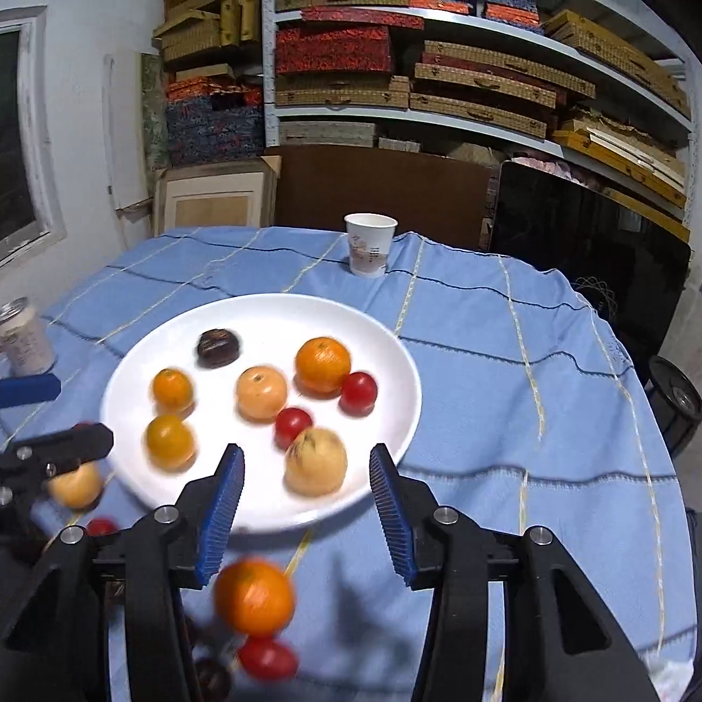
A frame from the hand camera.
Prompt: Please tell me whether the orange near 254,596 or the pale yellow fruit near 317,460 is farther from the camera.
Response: pale yellow fruit

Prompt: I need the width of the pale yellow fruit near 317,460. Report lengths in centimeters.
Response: 3.9

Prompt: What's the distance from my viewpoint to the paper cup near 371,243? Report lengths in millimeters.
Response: 430

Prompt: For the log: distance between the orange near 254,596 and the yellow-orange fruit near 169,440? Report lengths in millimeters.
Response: 117

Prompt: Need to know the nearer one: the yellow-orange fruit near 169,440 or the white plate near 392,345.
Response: yellow-orange fruit

